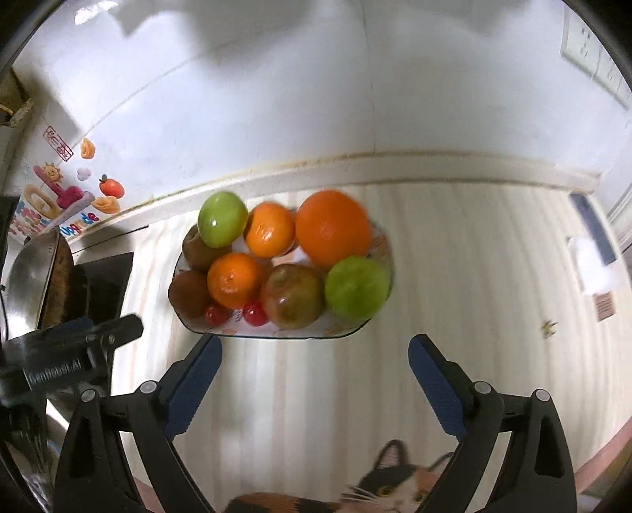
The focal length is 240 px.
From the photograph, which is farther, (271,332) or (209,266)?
(209,266)

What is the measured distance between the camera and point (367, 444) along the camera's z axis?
19.4cm

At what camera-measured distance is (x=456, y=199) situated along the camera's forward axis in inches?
11.56

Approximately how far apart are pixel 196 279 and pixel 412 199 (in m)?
0.293

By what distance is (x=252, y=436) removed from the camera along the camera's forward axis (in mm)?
215

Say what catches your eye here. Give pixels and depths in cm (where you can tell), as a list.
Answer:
- cat-print mat (395,481)
- steel wok (31,272)
- patterned plate (189,325): 25.7 cm

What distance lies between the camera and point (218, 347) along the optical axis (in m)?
0.114

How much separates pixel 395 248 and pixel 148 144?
0.363m

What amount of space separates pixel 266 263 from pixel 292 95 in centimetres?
20.0

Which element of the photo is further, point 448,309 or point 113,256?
point 113,256

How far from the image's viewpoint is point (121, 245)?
401 millimetres

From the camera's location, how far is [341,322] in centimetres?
23.9

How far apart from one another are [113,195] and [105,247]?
0.174 m

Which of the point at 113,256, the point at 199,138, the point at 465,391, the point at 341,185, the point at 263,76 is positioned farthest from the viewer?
the point at 113,256

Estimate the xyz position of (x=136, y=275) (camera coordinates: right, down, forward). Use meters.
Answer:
(-0.315, 0.013, 0.349)

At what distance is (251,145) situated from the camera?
0.284 metres

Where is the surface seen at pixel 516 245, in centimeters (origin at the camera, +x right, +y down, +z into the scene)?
(27.6, -3.1, 24.6)

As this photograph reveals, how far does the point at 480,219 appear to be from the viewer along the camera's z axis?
0.896 feet
